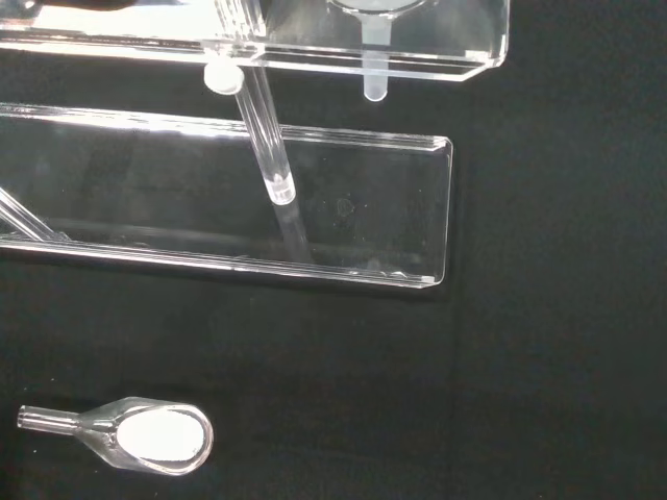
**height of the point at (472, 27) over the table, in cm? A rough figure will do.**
19 centimeters

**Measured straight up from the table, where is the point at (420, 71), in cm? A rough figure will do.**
18 centimeters

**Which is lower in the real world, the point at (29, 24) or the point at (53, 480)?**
the point at (53, 480)

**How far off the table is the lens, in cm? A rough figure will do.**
34 centimeters

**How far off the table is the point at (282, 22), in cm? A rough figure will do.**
18 centimeters

